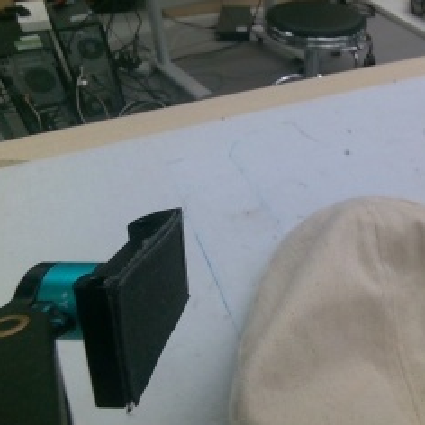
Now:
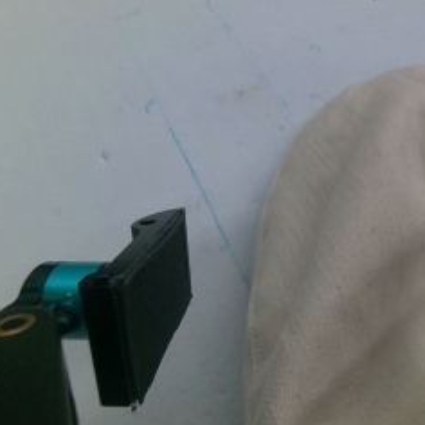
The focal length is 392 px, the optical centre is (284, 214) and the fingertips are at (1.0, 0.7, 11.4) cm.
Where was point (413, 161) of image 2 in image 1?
[350, 249]
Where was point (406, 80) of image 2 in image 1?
[353, 203]
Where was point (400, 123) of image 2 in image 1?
[343, 227]
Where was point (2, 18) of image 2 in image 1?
[89, 162]
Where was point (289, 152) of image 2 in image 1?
[277, 250]
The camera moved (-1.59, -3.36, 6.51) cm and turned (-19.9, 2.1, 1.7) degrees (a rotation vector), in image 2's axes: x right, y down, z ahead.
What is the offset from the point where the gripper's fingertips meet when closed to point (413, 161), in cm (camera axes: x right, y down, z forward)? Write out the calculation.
In image 1: (350, 249)
Lens distortion: small
With the camera's turn undone = (350, 249) rotated by (19.9, -2.1, -1.7) degrees = (336, 109)
Shift in x = 336 - 413 = -77 px
Pixels from centre = 336 - 284 = 52 px
Depth = (focal length · move right - pixels from centre · move ahead) / shift = (392 · (-1.59) - 52 · 6.51) / (-77) = (-623.28 - 338.52) / (-77) = -961.8 / (-77) = 12.5 cm
Right of the camera = (x - centre x) · depth / focal length = (413 - 284) · 12.5 / 392 = 4.1 cm
Down from the camera = (y - centre y) · depth / focal length = (161 - 214) · 12.5 / 392 = -1.7 cm
From the fingertips = (right, down, depth) - fingertips = (4.1, -1.7, 12.5) - (1.0, 0.7, 11.4) = (3.1, -2.4, 1.1) cm
If I closed now, would that point be between the fingertips? no
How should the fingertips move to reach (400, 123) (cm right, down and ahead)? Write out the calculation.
In image 1: (343, 227)
Lens distortion: small
With the camera's turn undone = (343, 227) rotated by (19.9, -2.1, -1.7) degrees = (329, 85)
Shift in x = 329 - 400 = -71 px
Pixels from centre = 329 - 284 = 45 px
Depth = (focal length · move right - pixels from centre · move ahead) / shift = (392 · (-1.59) - 45 · 6.51) / (-71) = (-623.28 - 292.95) / (-71) = -916.23 / (-71) = 12.9 cm
Right of the camera = (x - centre x) · depth / focal length = (400 - 284) · 12.9 / 392 = 3.8 cm
Down from the camera = (y - centre y) · depth / focal length = (123 - 214) · 12.9 / 392 = -3.0 cm
From the fingertips = (right, down, depth) - fingertips = (3.8, -3.0, 12.9) - (1.0, 0.7, 11.4) = (2.8, -3.7, 1.5) cm
If I closed now, would that point be between the fingertips? no
